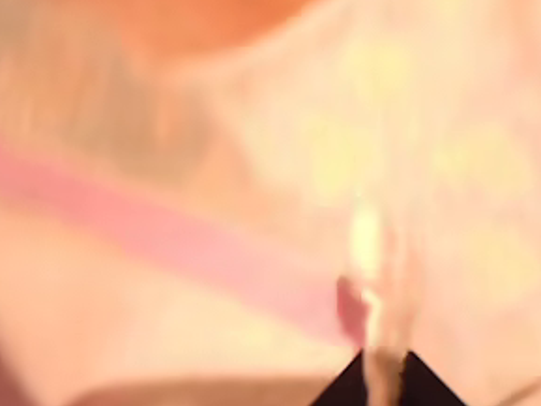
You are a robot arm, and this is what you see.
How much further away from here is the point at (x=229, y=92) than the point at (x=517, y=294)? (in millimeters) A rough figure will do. 62 mm
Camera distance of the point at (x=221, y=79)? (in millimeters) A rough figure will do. 352 mm
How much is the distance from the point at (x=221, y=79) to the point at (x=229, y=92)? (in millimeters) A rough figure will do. 8 mm
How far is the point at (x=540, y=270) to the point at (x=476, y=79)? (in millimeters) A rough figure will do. 85 mm
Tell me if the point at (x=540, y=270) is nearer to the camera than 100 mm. no
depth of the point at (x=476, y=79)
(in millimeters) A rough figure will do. 331 mm
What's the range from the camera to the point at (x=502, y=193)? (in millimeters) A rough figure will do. 306 mm
